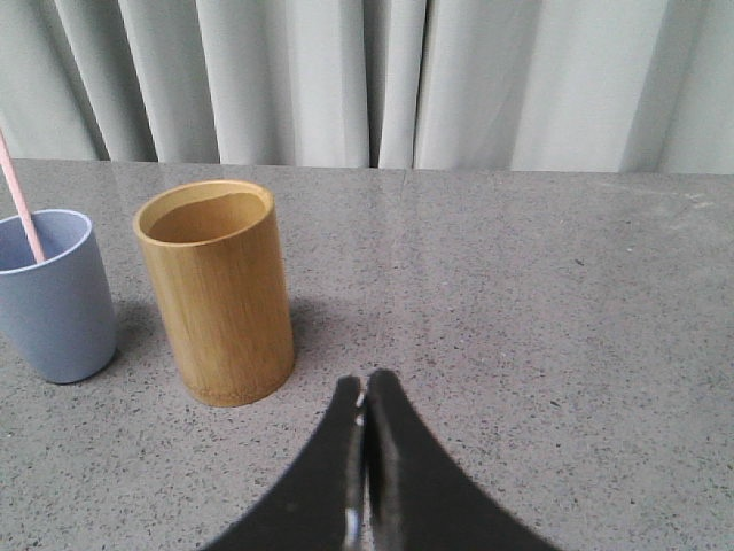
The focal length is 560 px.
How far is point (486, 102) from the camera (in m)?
0.65
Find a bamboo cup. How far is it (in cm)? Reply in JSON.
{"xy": [210, 264], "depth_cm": 31.1}
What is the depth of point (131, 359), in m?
0.42
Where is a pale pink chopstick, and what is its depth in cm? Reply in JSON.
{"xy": [37, 246], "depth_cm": 38.0}
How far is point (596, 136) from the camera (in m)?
0.64
